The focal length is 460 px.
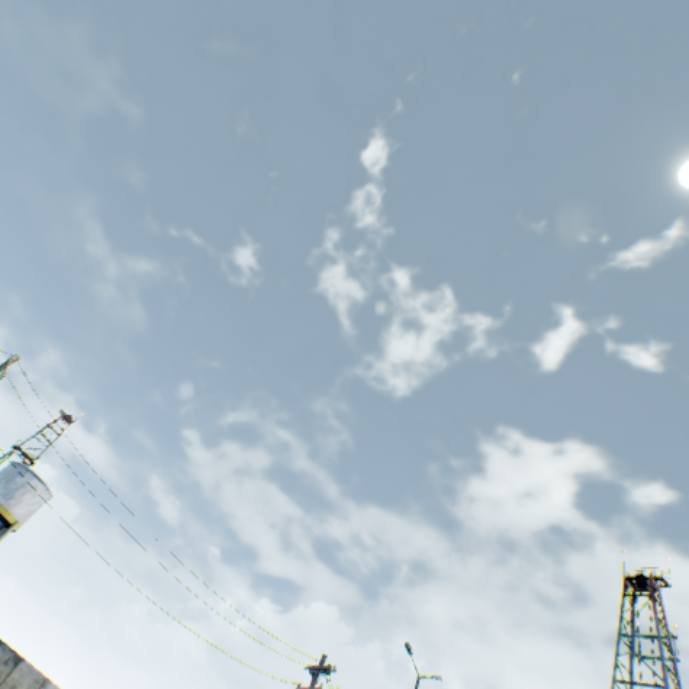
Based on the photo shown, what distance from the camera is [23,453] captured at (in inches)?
2818

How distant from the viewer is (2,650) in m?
15.9

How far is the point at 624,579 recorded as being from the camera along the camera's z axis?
47.4m

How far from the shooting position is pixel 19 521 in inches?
1240

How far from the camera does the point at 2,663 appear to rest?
1574 cm

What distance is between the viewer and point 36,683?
16239 mm

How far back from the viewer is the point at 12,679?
1580cm

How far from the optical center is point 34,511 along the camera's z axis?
3260cm
